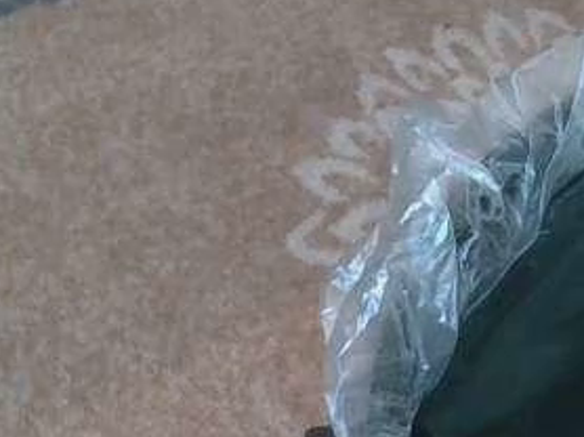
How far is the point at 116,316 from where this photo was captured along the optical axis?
1.647 ft

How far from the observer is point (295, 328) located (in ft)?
1.648

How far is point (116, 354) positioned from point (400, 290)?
34.5cm

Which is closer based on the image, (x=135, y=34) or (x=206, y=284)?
(x=206, y=284)

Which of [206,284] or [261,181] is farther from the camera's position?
[261,181]

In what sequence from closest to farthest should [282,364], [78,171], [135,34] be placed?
[282,364] → [78,171] → [135,34]

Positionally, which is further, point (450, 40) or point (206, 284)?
point (450, 40)

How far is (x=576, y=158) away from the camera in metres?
0.184

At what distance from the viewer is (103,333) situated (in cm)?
49.5

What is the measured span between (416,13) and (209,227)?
263 millimetres

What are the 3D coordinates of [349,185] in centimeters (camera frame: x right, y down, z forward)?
(4.0, -2.2, 56.7)

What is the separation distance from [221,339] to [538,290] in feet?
1.059

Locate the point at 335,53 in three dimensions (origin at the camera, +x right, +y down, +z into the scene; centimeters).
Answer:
(3.4, -12.6, 63.8)

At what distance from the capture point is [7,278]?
0.512m

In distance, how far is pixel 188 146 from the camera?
22.80 inches

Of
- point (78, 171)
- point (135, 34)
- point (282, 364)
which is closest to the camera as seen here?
point (282, 364)

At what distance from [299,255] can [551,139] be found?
35.8 centimetres

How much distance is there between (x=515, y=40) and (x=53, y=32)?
35.8cm

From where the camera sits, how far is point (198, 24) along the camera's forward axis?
0.649 meters

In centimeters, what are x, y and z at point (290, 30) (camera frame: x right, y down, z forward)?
(0.0, -14.6, 65.0)

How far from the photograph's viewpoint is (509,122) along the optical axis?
0.183 metres

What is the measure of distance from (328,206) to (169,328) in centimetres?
13.6

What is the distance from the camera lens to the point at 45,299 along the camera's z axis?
505mm
